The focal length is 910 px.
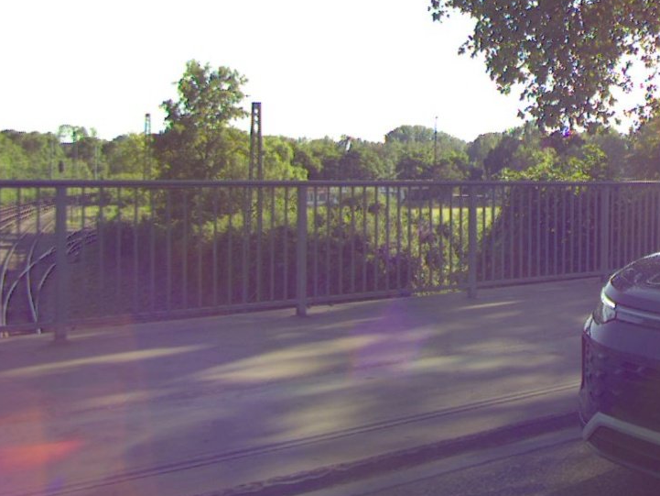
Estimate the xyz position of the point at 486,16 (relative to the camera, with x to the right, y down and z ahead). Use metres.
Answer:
(3.06, -4.37, 17.37)

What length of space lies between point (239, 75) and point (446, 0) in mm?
48142

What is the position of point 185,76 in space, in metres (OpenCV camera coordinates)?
(-9.21, -10.85, 61.35)

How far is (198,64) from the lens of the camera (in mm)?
61430

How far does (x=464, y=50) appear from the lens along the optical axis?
1702 cm

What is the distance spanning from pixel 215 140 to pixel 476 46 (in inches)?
1765

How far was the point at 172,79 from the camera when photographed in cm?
6365

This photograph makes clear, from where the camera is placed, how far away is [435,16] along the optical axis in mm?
16440

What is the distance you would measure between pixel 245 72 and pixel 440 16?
159ft

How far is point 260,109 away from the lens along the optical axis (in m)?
40.7

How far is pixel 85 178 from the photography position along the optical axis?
7392 mm

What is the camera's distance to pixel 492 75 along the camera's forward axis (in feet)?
49.9

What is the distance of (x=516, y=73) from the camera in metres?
15.6

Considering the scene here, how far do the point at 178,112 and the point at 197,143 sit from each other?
2.24 m

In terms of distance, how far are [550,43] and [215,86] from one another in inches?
1946

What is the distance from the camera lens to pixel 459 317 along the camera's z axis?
8.22 meters

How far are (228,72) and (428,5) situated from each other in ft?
157

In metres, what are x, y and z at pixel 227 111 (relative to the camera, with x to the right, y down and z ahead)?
(-6.53, -8.73, 61.43)
